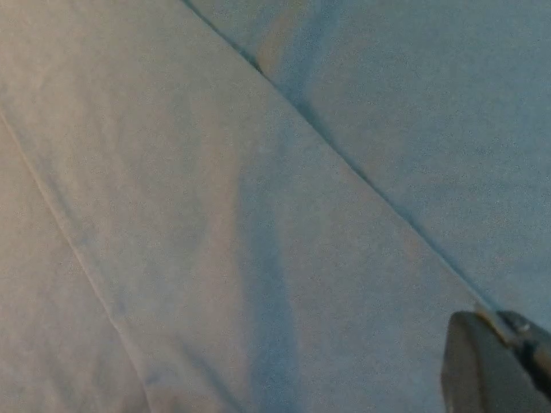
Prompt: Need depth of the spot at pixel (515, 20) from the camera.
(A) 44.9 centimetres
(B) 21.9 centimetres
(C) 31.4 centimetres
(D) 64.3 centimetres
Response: C

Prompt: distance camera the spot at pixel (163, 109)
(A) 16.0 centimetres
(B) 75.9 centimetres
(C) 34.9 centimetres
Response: C

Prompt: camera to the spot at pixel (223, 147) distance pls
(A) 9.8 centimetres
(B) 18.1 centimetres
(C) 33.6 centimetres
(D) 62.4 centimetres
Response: C

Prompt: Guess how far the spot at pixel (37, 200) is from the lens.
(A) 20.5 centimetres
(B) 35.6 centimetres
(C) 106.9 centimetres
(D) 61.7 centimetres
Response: B

